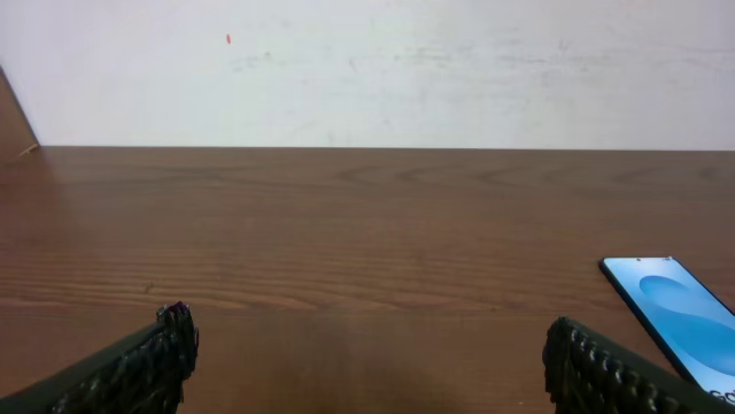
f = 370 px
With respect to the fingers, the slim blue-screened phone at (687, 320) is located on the right.
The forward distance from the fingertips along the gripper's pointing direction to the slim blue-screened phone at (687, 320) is 16 centimeters.
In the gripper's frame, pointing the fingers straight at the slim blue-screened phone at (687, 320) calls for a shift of 26 centimeters right and 14 centimeters down.
